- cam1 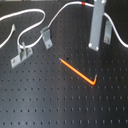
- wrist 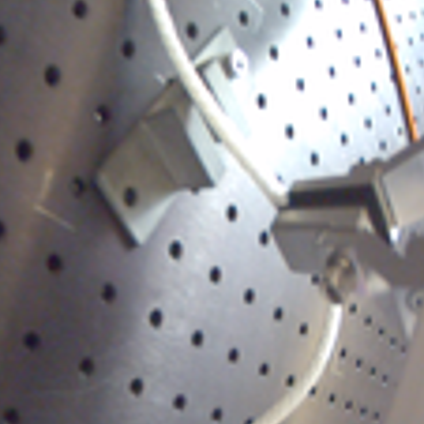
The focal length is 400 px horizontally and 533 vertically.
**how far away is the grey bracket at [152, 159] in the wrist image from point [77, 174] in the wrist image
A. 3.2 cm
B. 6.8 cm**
A.

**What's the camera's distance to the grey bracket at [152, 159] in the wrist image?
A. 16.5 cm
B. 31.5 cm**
A.

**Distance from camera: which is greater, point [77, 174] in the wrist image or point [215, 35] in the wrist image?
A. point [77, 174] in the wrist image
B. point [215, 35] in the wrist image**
B.

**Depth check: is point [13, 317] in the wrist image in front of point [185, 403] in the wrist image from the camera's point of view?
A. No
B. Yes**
B.

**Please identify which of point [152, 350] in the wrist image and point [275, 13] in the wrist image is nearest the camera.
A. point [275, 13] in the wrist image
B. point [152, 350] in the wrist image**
B.

